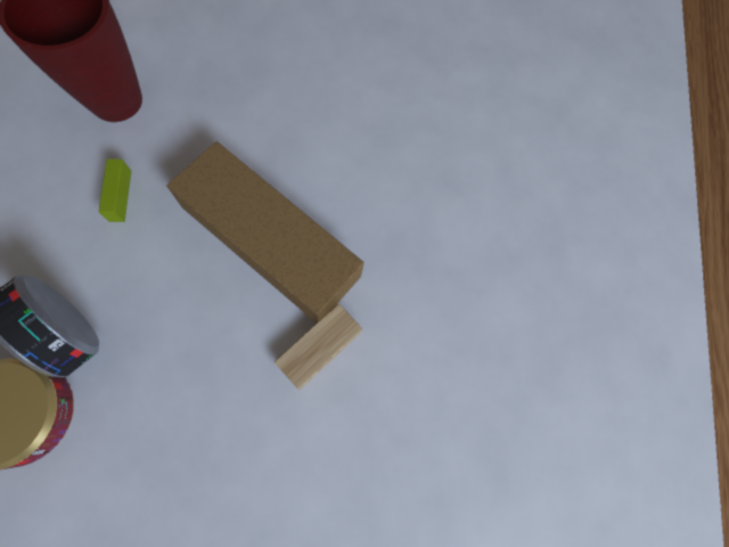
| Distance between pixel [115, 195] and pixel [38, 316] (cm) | 14.0 cm |
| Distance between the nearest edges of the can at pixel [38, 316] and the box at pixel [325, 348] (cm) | 14.4 cm |
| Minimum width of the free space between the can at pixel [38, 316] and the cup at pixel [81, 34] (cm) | 17.1 cm |
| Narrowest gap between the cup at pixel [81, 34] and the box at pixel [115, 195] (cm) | 5.1 cm |
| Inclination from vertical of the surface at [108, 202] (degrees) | 89 deg |
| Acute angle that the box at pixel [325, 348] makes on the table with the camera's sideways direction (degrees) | 44 deg |
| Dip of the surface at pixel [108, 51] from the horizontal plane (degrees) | 85 deg |
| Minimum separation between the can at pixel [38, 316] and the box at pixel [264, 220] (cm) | 12.9 cm |
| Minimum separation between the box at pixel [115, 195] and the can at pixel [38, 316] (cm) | 7.6 cm |
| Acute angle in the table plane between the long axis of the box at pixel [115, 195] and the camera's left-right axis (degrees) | 88 deg |
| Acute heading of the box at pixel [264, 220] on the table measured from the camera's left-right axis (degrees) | 40 deg |
